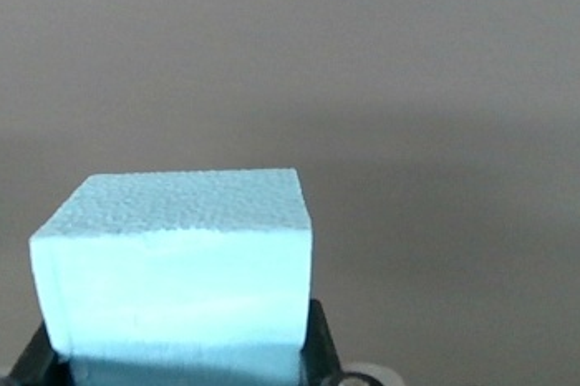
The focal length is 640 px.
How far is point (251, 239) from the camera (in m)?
0.12
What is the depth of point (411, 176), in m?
0.38
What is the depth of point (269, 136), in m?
0.38
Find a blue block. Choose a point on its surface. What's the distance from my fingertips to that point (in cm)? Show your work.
Where the fingertips would meet: pixel (188, 360), depth ≈ 16.4 cm
Blue block: pixel (174, 275), depth ≈ 12.7 cm
Ahead = object depth - fingertip depth = 12.7 - 16.4 = -3.7 cm
Right of the fingertips ≈ 0.0 cm
Down from the fingertips ≈ -3.1 cm
Distance = sqrt(ahead^2 + right^2 + down^2) = sqrt((-3.7)^2 + 0.0^2 + (-3.1)^2) = 4.8 cm
